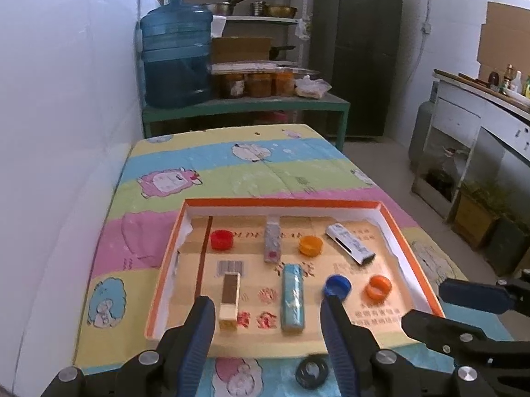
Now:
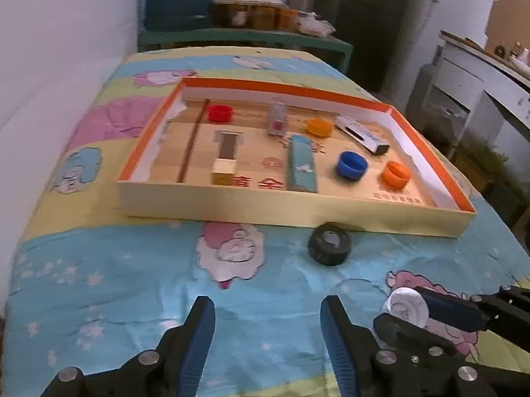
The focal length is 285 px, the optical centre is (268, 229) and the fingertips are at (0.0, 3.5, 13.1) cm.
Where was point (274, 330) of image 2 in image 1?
out of view
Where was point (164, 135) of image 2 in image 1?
[176, 269]
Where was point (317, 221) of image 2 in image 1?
[303, 353]
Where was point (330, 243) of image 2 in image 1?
[311, 375]
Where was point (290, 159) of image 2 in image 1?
[282, 293]
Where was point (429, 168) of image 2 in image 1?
[410, 270]
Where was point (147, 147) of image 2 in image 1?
[164, 288]
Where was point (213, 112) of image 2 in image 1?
[215, 239]
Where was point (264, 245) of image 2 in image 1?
[261, 377]
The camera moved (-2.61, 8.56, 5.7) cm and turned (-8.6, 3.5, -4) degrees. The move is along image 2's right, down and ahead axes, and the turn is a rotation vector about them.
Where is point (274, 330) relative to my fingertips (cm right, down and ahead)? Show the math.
Same point in image 1: out of view, so can't triangulate
Estimated depth ≈ 15.3 cm
Right of the camera ≈ 0.4 cm
Down from the camera ≈ 5.7 cm
Offset = (right, down, depth) - fingertips = (0.4, 5.7, 15.3) - (0.0, 3.5, 13.1) = (0.4, 2.2, 2.2) cm
Would closing now pinch that exact spot? no
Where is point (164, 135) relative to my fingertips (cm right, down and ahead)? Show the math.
Same point in image 1: (176, 269)
Lens distortion: too large to triangulate
Estimated depth ≈ 26.2 cm
Right of the camera ≈ -10.5 cm
Down from the camera ≈ -9.5 cm
Offset = (right, down, depth) - fingertips = (-10.5, -9.5, 26.2) - (0.0, 3.5, 13.1) = (-10.5, -13.0, 13.1) cm
Would closing now pinch that exact spot? no
